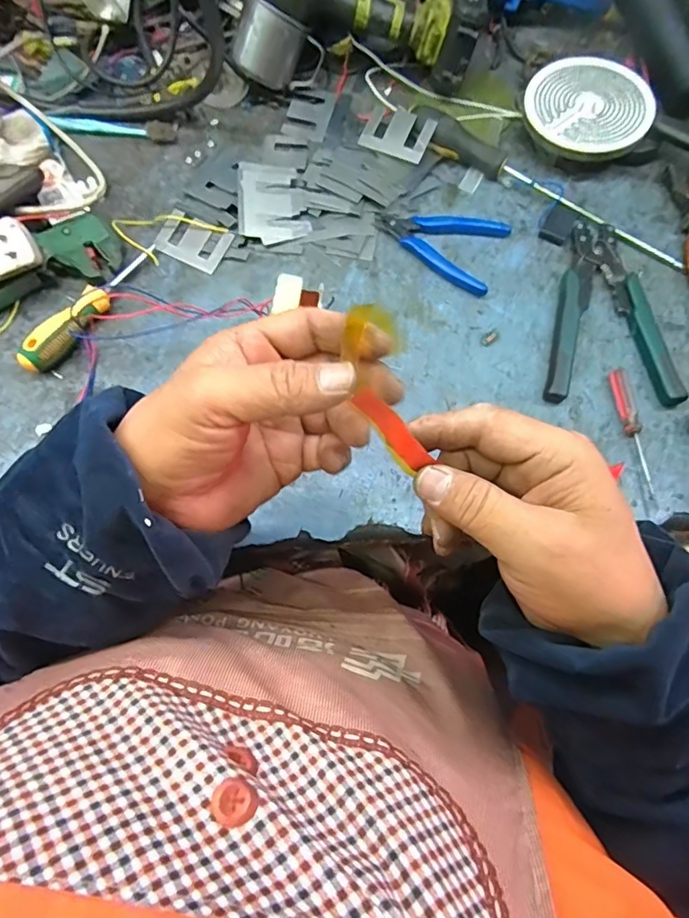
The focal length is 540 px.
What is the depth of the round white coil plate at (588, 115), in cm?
52.6
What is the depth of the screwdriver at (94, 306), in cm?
45.9
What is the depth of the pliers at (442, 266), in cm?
49.5
